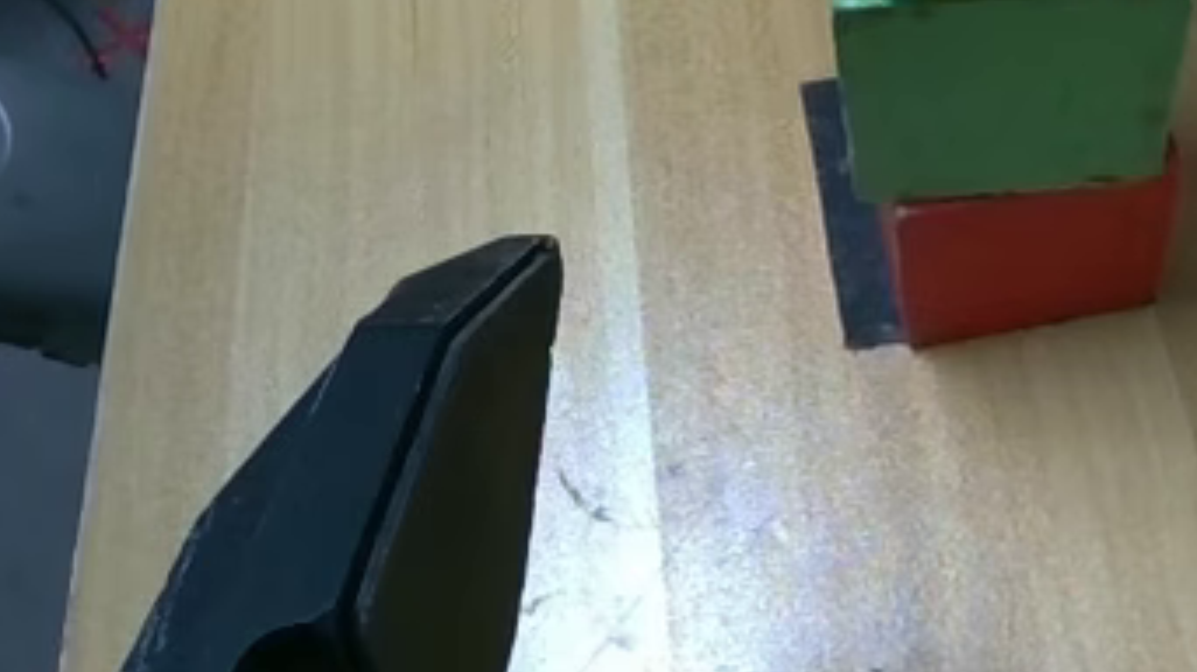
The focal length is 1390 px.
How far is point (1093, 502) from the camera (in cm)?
19.7
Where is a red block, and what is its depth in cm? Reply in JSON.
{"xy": [985, 264], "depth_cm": 19.5}
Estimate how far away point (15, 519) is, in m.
1.06
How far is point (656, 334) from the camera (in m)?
0.22
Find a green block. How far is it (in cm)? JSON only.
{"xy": [1009, 82], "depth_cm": 16.1}
